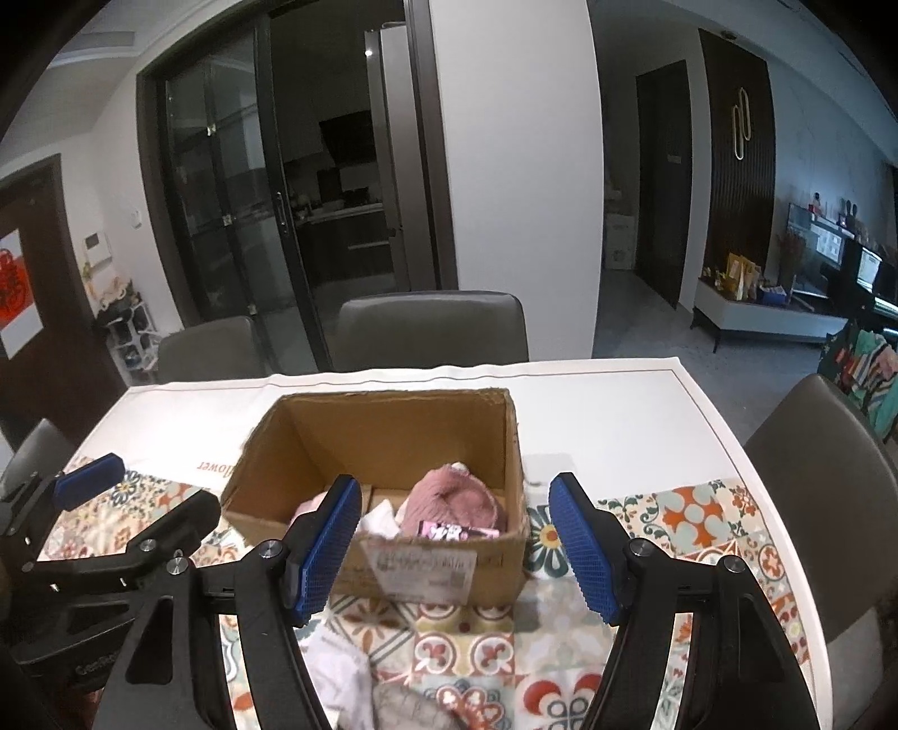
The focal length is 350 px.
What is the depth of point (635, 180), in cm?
255.2
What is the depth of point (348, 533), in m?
0.102
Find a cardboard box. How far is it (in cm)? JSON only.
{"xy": [388, 437], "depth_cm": 33.7}
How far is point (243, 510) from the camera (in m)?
0.241
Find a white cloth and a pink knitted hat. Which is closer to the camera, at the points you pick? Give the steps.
White cloth: pixel (338, 667), depth ≈ 21.9 cm
Pink knitted hat: pixel (450, 495), depth ≈ 30.3 cm
Comparison: 21.9 < 30.3
Closer to the camera: white cloth
